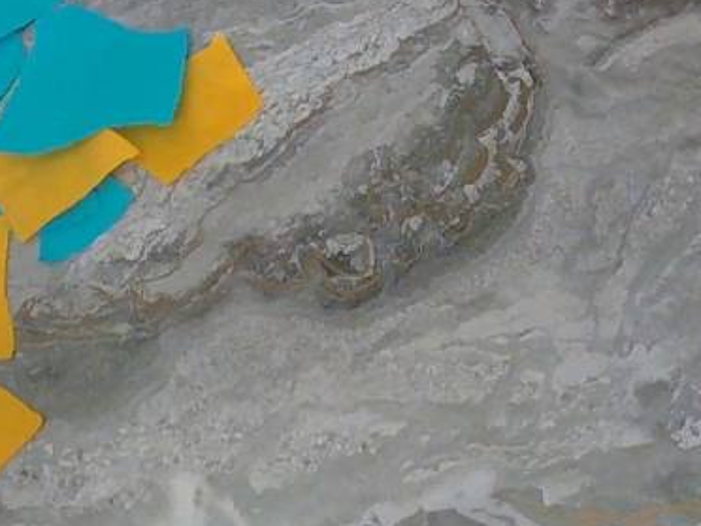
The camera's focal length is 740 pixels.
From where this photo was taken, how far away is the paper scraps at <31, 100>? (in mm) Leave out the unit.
259

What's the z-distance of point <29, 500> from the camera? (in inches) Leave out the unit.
8.5

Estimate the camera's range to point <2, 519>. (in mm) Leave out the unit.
215

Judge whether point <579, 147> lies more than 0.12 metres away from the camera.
yes

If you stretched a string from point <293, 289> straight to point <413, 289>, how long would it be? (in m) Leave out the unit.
0.037

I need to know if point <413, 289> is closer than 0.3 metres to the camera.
yes

